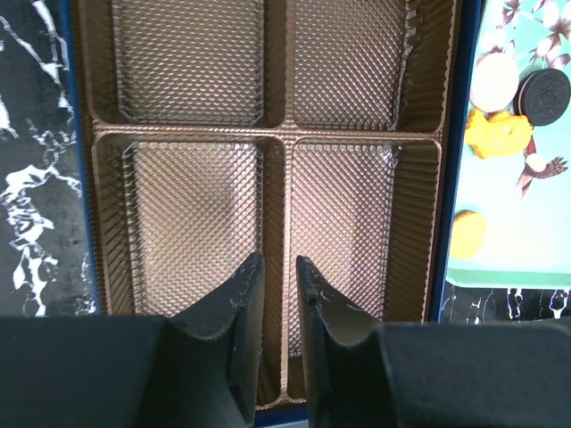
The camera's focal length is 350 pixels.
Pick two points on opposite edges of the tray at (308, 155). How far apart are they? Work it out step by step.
Real span ≈ 20.1 cm
Edges: (95, 204), (437, 204)
Span in the image = 437 - 95 = 342 px
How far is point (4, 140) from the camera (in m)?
0.216
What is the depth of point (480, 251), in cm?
32.0
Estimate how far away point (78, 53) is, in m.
0.158
